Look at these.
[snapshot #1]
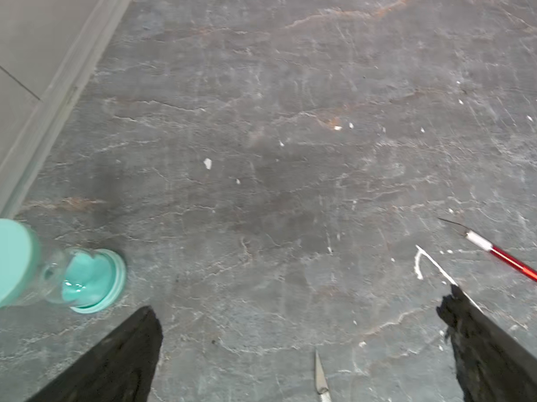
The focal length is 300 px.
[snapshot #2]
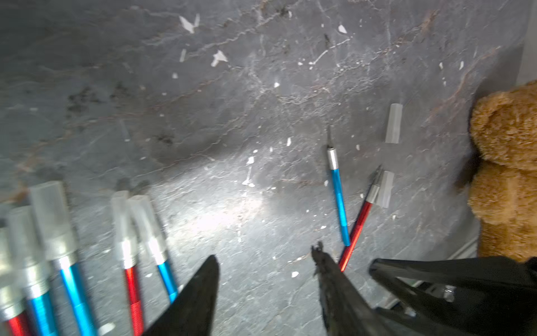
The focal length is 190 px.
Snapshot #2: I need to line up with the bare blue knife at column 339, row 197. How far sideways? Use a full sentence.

Lining my fingers up with the bare blue knife at column 339, row 197 takes a sideways move of 7.4 centimetres to the right.

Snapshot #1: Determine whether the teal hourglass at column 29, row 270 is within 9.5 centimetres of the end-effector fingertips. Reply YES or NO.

NO

